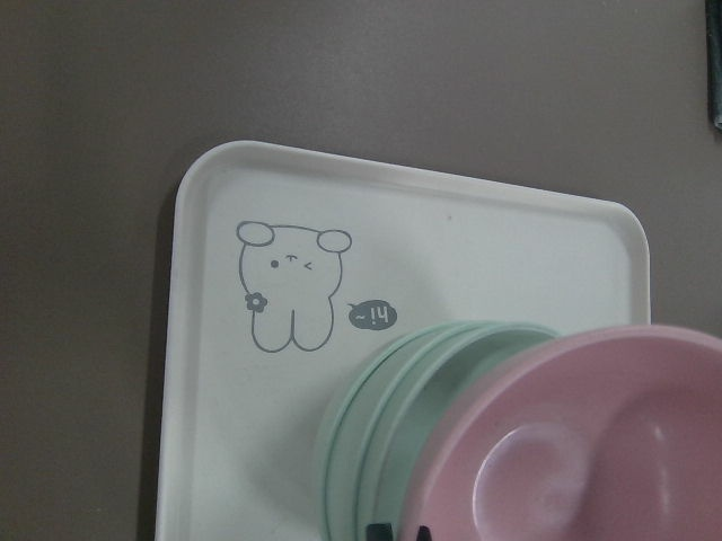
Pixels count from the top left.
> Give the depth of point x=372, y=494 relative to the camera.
0.197 m
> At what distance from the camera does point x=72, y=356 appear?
0.220 m
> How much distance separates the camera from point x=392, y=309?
0.285 m
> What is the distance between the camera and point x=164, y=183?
0.241 m
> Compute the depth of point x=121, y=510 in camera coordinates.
0.224 m
